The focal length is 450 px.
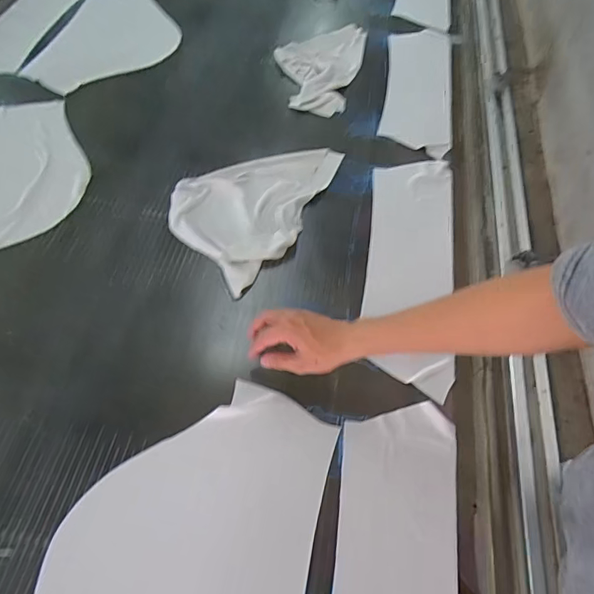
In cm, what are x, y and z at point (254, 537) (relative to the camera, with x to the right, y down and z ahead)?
(-5.2, 29.2, 54.6)

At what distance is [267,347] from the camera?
58.3 centimetres

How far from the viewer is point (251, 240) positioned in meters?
0.740

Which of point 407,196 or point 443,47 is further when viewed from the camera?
point 443,47

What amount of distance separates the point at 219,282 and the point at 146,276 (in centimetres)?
12.1

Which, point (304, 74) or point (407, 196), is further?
point (304, 74)

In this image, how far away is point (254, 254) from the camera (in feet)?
2.367

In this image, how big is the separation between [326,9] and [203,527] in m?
1.232

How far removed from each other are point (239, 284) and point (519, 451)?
1.505 feet

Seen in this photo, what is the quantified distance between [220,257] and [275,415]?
27.5 centimetres

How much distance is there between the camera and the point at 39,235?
741mm

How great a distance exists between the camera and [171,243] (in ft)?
2.462

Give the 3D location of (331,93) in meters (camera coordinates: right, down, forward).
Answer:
(0.074, -0.431, 0.952)

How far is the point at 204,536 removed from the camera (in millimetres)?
541

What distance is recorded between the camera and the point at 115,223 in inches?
30.60

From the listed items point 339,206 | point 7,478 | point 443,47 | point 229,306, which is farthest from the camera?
point 443,47

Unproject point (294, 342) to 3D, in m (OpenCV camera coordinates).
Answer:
(-0.003, 0.057, 0.559)

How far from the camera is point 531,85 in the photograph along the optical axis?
2.433 m

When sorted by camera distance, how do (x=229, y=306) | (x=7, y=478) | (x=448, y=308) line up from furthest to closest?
(x=229, y=306) > (x=7, y=478) > (x=448, y=308)

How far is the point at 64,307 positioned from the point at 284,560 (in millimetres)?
479

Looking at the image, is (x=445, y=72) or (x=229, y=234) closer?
(x=229, y=234)

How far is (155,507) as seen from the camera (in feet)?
1.773

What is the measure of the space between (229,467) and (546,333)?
1.302 feet
